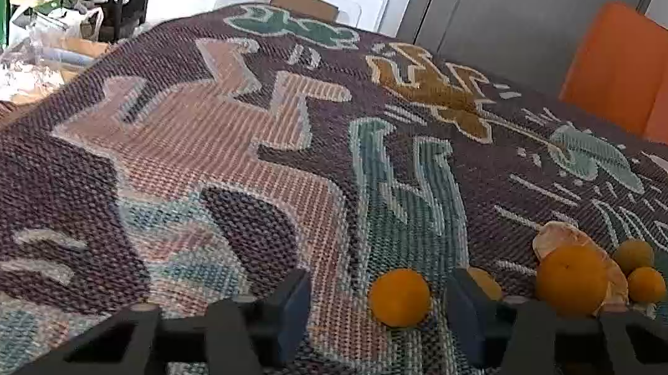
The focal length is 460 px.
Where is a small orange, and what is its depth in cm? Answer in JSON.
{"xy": [400, 297], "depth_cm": 17.7}
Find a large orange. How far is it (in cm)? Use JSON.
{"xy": [571, 281], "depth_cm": 20.8}
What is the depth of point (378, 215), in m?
0.235
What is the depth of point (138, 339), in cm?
7.7
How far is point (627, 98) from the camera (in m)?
0.776
